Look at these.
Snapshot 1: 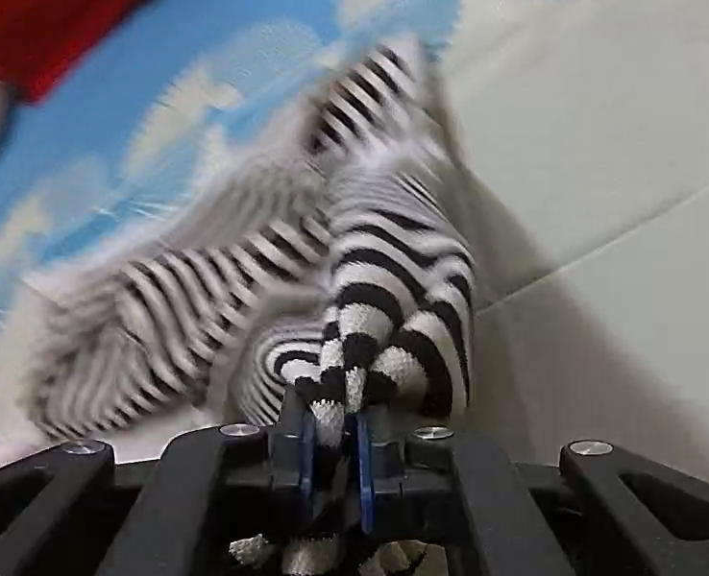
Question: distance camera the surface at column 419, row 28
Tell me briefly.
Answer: Around 57.4 cm.

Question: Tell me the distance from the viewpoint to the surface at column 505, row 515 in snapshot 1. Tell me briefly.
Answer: 7.6 cm.

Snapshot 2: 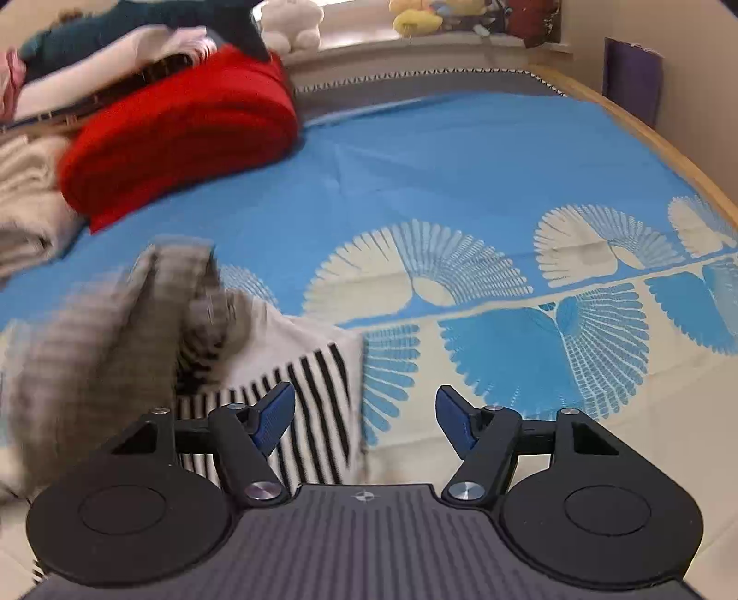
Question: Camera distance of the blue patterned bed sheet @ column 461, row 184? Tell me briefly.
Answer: Depth: 49.8 cm.

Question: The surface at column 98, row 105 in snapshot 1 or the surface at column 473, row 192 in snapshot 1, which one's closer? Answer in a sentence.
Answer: The surface at column 473, row 192 in snapshot 1 is nearer.

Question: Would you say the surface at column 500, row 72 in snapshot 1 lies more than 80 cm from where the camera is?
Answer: no

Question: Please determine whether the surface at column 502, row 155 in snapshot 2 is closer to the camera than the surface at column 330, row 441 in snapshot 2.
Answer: no

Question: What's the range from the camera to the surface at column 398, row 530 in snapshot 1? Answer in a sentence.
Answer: The surface at column 398, row 530 in snapshot 1 sits about 9.3 cm away.

